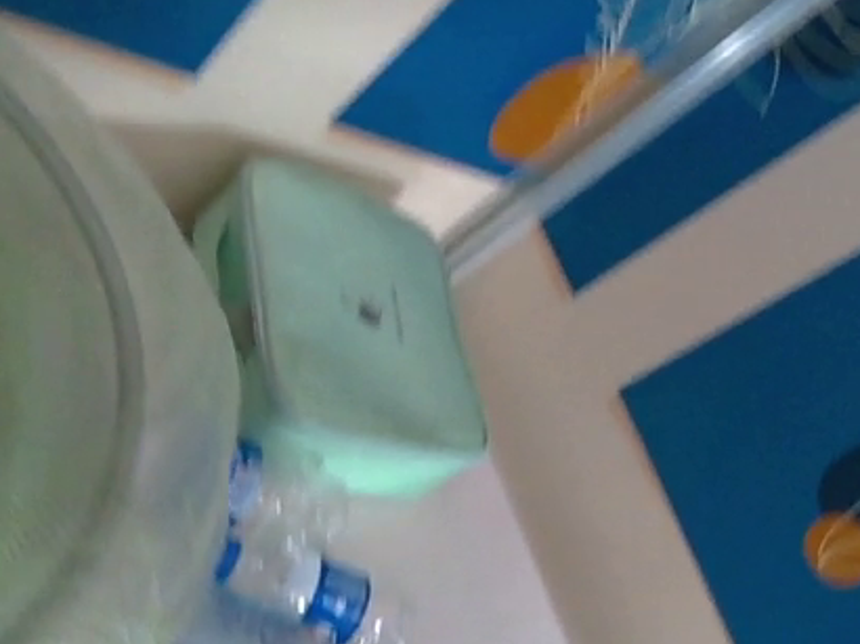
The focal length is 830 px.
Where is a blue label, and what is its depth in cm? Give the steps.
Pixel: (340, 600)
Edge pixels: (329, 629), (349, 569)
Size in pixels = sqrt((349 - 329)^2 + (629 - 569)^2) = 63 px
True size: about 4.2 cm
Depth = focal length * true size / size in pixels = 830 * 4.2 / 63 = 55.3 cm
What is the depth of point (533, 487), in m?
0.916
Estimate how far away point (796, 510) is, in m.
0.750
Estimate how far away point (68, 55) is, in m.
0.524
